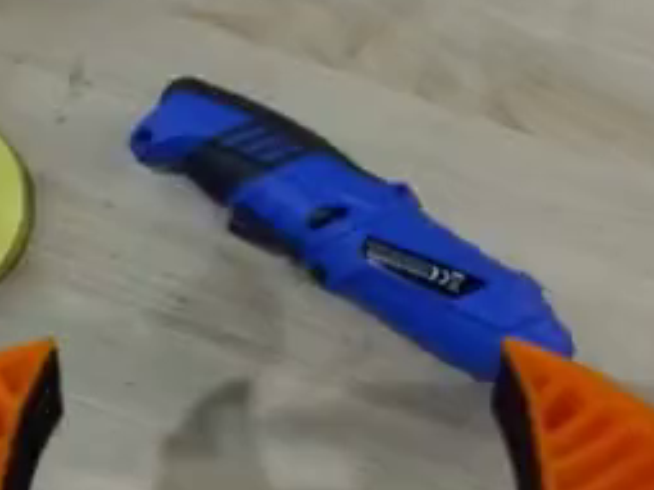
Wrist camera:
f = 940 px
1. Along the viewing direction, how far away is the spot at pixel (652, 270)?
Depth: 44.2 centimeters.
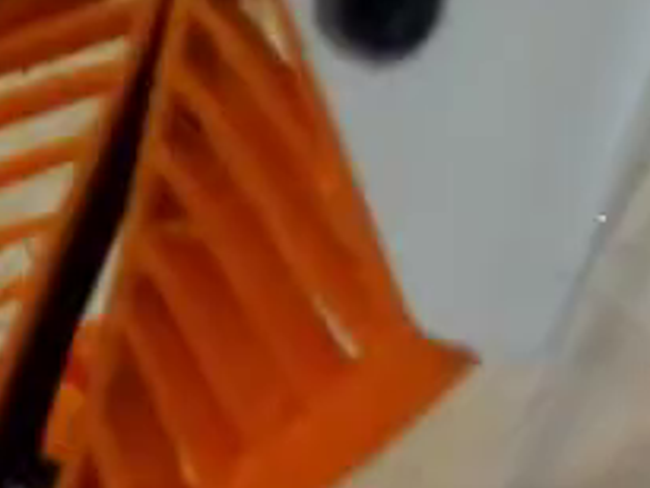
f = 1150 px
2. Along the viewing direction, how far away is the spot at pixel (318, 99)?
Depth: 12.3 centimeters.
